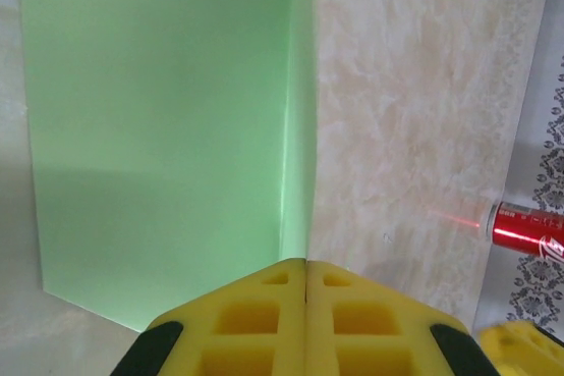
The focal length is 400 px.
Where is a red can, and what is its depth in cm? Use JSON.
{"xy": [537, 232], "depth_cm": 54.3}
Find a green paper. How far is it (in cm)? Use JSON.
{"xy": [170, 55], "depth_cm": 12.6}
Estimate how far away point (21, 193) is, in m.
0.099
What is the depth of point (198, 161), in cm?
14.1
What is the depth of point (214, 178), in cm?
14.9
